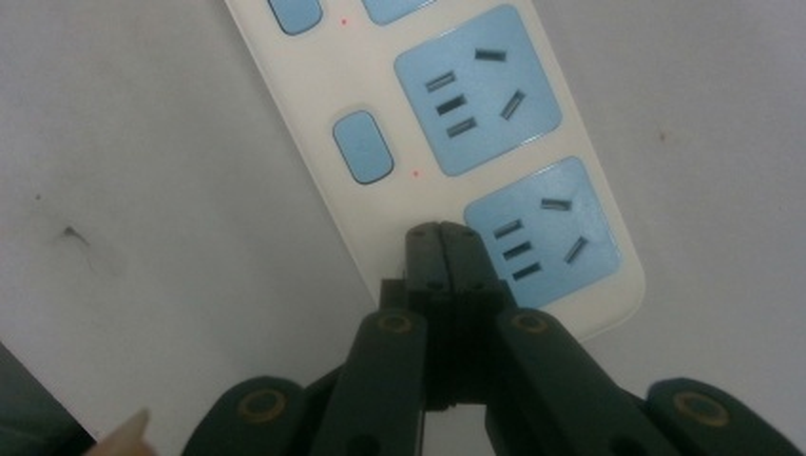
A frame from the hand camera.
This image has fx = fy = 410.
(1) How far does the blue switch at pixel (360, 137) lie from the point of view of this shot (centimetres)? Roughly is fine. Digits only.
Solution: 11
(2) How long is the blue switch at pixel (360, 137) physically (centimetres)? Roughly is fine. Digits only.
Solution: 2
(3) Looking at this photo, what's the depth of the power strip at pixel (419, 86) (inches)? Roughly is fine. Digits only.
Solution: 4
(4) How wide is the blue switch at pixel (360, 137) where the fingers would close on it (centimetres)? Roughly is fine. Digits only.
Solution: 1
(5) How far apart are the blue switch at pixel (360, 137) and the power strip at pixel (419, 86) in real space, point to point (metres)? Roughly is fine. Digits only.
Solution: 0.02
